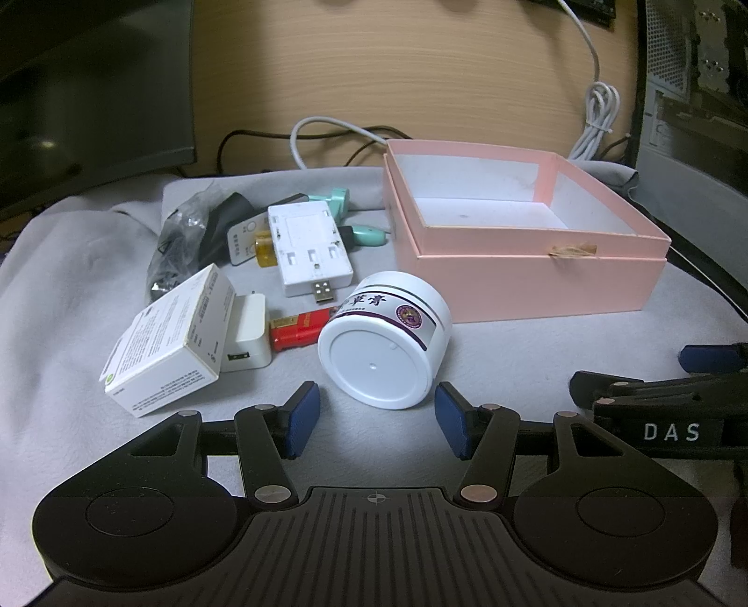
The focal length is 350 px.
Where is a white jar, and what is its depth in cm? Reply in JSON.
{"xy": [383, 344], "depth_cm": 13.7}
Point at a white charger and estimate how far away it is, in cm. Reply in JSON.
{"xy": [248, 334], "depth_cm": 17.3}
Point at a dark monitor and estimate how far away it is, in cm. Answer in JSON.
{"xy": [120, 102], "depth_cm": 23.4}
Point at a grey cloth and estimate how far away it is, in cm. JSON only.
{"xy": [84, 249], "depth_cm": 23.4}
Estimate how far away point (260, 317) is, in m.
0.184
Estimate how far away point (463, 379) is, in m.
0.179
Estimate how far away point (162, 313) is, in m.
0.154
